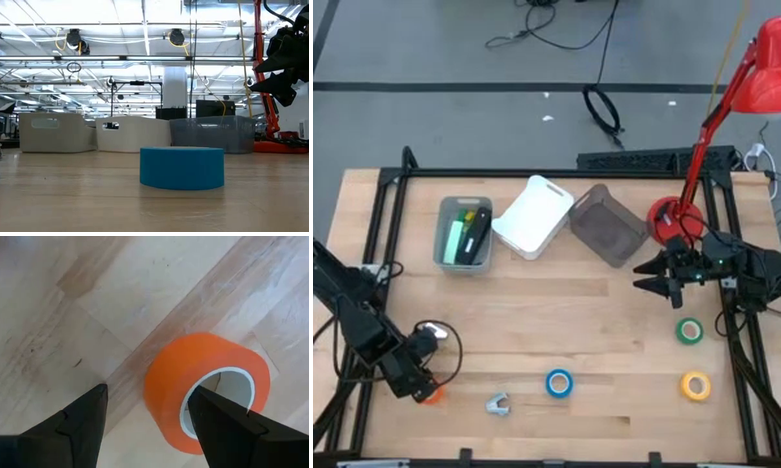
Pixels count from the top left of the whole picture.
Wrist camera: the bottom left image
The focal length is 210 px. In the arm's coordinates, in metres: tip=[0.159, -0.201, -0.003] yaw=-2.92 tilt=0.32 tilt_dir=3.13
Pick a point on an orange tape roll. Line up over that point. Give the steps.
Orange tape roll: at (168, 381)
Spot straight below the gripper: (145, 390)
Offset right in the picture ≈ 0.005 m
Offset up in the picture ≈ 0.013 m
Picture right, in the arm's axes = (cos(yaw), sin(yaw)) = (cos(-2.92), sin(-2.92)) = (-0.976, -0.220)
Picture up, in the arm's axes = (-sin(yaw), cos(yaw)) = (0.220, -0.976)
Move = offset right · picture right + offset up · picture up = 0.005 · (-0.976, -0.220) + 0.013 · (0.220, -0.976) = (-0.002, -0.014) m
Target = tip + move = (0.159, -0.201) + (-0.002, -0.014) = (0.157, -0.215) m
Length of the move = √((-0.002)² + (-0.014)²) = 0.014 m
Lined up before the move (within 0.02 m)? 0.014 < 0.02, so yes
